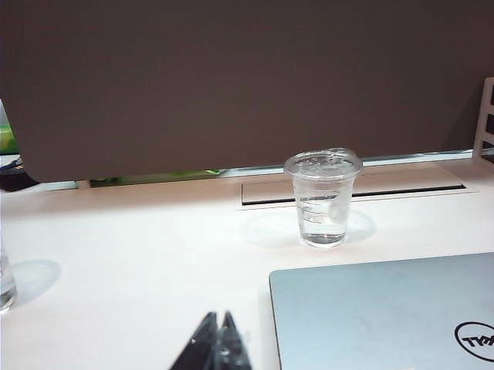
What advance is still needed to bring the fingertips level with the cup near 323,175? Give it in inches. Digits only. 11.6
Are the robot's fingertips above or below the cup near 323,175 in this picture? below
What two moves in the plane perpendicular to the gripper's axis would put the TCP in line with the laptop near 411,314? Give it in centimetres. right: 14.6 and down: 16.9
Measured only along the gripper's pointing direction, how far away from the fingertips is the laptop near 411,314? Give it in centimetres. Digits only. 15.3
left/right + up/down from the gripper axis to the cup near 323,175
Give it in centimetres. right: 8.6 and down: 10.5
